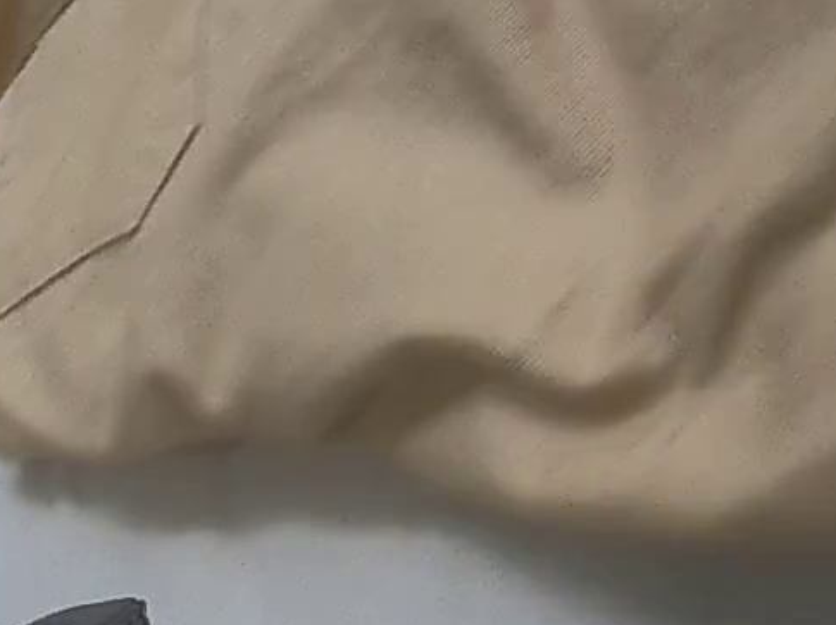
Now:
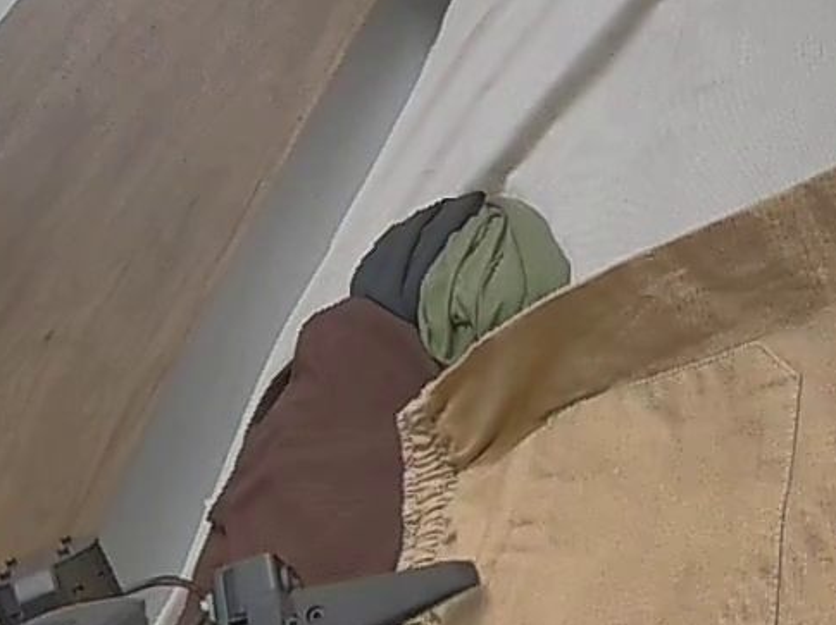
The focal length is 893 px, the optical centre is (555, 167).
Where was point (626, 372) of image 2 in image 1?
out of view
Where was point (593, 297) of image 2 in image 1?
out of view
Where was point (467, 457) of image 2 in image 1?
out of view
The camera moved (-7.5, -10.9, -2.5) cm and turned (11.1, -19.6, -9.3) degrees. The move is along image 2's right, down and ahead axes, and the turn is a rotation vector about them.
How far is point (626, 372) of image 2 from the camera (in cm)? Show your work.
Same point in image 1: out of view, so can't triangulate
Estimated depth ~ 35.6 cm
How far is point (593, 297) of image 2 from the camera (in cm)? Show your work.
Same point in image 1: out of view, so can't triangulate
Estimated depth ~ 36.3 cm
